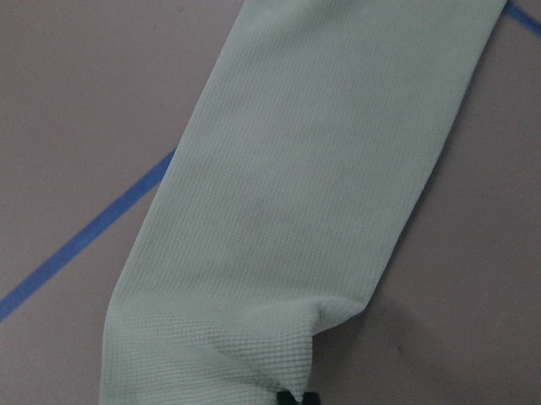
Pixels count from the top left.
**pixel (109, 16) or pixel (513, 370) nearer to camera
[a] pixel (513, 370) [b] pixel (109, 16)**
[a] pixel (513, 370)

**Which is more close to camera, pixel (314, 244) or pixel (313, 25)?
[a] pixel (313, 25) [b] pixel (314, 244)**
[b] pixel (314, 244)

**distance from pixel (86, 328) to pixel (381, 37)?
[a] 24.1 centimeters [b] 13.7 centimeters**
[a] 24.1 centimeters

